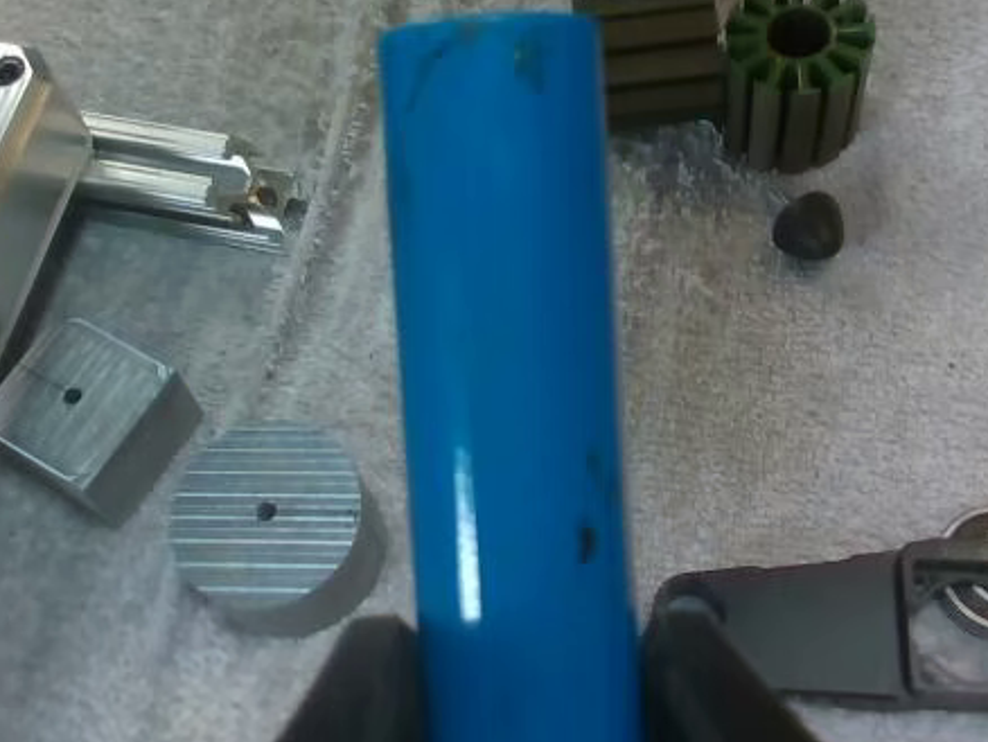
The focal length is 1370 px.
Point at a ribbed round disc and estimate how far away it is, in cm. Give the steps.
Pixel: (274, 517)
Edges: (227, 434), (319, 628)
Apparent size = √((319 − 227)² + (628 − 434)²) = 215 px
Actual size ≈ 5.4 cm
Depth = focal length × actual size / apparent size = 1370 × 5.4 / 215 = 34.4 cm
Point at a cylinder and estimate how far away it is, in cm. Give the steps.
Pixel: (490, 95)
Edges: (405, 425), (614, 412)
Apparent size = √((614 − 405)² + (425 − 412)²) = 209 px
Actual size ≈ 1.4 cm
Depth = focal length × actual size / apparent size = 1370 × 1.4 / 209 = 9.2 cm
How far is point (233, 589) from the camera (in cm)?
33.2
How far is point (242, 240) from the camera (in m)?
0.41
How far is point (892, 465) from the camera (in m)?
0.35
